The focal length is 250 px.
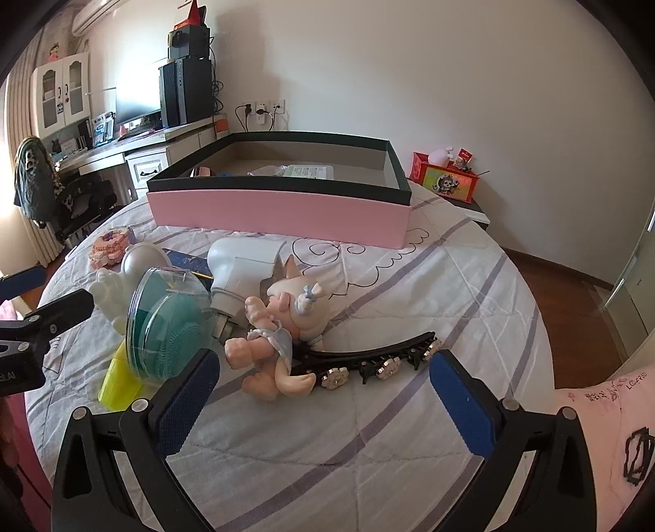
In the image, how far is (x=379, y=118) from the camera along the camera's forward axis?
1.122 metres

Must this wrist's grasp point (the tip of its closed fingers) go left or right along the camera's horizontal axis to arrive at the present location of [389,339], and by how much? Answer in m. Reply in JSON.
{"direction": "right", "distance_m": 0.042}

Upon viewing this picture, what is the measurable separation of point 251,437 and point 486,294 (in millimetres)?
208

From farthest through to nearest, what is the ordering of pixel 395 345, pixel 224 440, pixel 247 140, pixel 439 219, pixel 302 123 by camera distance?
pixel 302 123 > pixel 247 140 > pixel 439 219 > pixel 395 345 > pixel 224 440

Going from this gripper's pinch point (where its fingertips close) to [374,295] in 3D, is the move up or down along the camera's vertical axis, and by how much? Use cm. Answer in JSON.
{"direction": "up", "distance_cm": 2.5}

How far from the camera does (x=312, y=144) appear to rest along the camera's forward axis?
0.386 metres

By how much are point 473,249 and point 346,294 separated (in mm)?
162

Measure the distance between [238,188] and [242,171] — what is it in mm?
181

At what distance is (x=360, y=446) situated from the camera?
0.105 meters

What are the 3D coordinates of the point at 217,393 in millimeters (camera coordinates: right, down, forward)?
(-59, 63, 122)

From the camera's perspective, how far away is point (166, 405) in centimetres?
6.1

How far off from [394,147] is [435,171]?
294 mm

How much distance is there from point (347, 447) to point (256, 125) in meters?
1.518

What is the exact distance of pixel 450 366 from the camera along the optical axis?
0.088 meters

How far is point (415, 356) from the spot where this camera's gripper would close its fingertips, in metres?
0.055

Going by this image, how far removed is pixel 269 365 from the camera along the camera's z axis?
12.0cm

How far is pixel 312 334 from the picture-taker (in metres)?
0.140

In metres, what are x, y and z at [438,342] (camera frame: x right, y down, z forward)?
(0.074, 0.040, 0.146)

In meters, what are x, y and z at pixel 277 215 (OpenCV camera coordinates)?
(-0.042, -0.061, 0.228)

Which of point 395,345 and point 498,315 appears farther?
point 498,315

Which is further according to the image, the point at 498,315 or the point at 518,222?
the point at 518,222

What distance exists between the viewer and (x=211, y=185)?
0.215m

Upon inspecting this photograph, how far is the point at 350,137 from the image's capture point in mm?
371

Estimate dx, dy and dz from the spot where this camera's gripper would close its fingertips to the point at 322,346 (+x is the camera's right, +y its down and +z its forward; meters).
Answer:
(-0.001, 0.004, 0.021)

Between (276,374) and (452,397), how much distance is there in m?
0.079

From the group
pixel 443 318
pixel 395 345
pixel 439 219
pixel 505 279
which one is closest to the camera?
pixel 395 345

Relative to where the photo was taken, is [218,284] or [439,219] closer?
[218,284]
